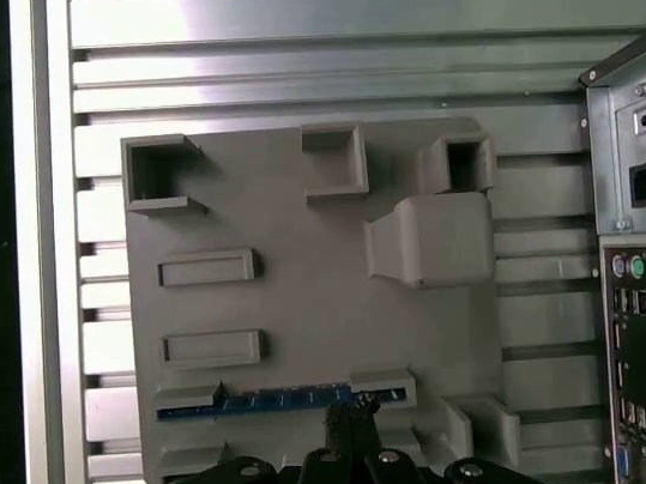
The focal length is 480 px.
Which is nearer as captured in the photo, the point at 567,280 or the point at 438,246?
the point at 438,246

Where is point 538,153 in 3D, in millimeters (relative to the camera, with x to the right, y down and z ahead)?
(135, -55, 297)

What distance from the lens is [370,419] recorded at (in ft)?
0.479

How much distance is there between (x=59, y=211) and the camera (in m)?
0.283

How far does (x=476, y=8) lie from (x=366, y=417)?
263 mm

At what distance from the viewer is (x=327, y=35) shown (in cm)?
29.2

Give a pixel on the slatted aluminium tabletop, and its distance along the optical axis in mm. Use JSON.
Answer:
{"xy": [299, 16], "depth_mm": 291}

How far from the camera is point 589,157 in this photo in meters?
0.298

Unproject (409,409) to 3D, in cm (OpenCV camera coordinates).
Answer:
(5.1, 9.9, 28.2)

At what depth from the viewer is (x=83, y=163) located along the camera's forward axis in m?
0.285

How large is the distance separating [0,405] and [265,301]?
3.596 ft

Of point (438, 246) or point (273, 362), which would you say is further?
point (273, 362)

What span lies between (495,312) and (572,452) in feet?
0.334

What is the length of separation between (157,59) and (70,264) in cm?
13.5

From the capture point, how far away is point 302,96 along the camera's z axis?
290 mm

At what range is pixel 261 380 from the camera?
279 mm

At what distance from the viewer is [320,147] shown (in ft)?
0.908
